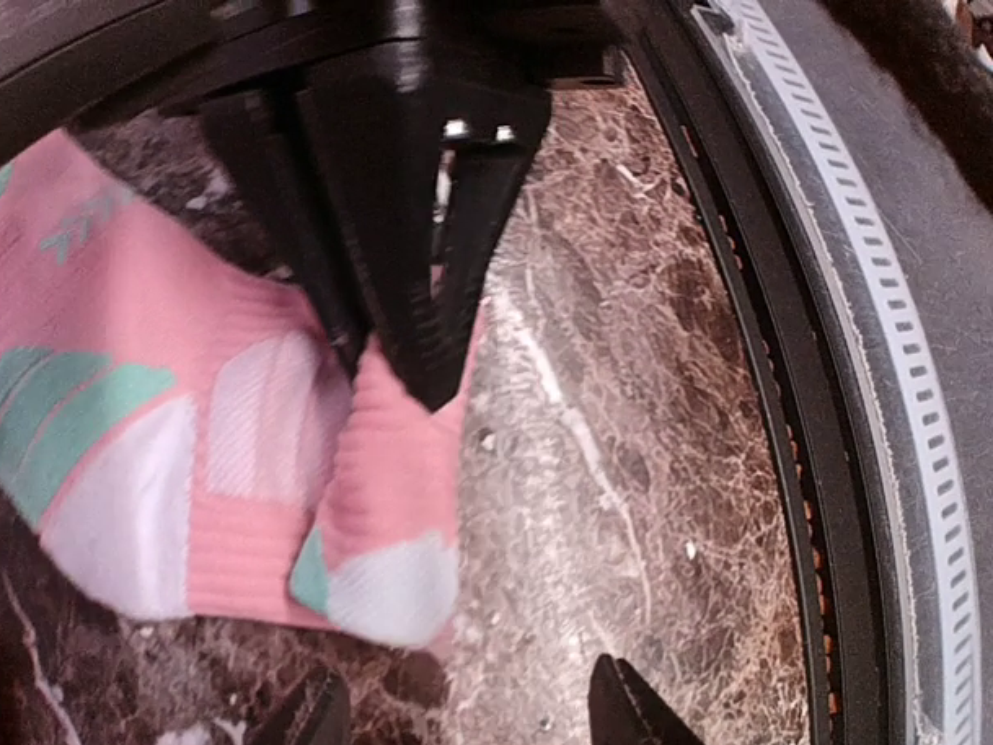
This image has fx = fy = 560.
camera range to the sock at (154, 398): 12.1 centimetres
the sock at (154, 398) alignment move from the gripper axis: 7.5 centimetres left, then 3.7 centimetres up
